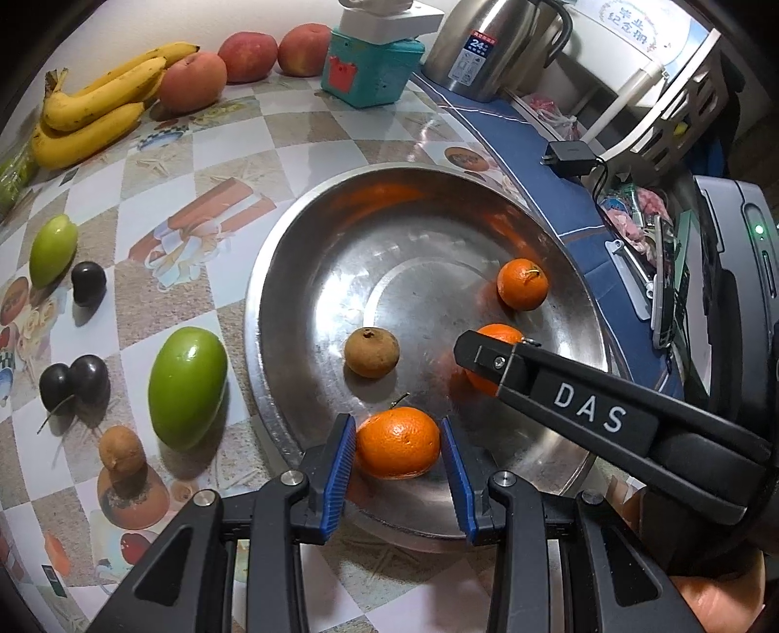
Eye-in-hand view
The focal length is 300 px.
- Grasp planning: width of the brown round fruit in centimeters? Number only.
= 3
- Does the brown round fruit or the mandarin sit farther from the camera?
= brown round fruit
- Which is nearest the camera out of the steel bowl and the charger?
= steel bowl
